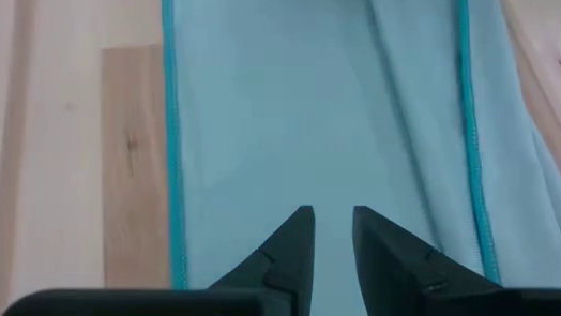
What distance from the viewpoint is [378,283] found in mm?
80

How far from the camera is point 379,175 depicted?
0.178m

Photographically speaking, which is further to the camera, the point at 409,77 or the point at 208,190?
the point at 409,77

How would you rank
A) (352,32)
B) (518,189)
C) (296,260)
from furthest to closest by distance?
(352,32), (518,189), (296,260)

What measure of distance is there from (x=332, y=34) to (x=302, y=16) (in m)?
0.022

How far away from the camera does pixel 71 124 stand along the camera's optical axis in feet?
0.578

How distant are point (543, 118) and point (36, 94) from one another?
280 mm

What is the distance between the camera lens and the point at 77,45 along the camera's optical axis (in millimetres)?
193

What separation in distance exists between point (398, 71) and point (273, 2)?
0.087m

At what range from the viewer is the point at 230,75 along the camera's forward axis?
0.193 m

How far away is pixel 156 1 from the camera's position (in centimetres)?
20.7

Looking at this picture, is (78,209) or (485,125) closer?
(78,209)

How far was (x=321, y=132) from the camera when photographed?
0.604 feet

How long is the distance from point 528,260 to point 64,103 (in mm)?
246

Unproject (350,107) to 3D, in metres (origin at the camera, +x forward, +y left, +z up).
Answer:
(0.191, -0.039, 0.028)

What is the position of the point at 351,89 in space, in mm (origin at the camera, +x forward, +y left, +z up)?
(195, -40, 39)

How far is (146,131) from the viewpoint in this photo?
6.99 inches

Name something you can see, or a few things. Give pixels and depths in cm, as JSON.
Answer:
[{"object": "blue towel", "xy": [320, 103], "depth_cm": 19.1}]
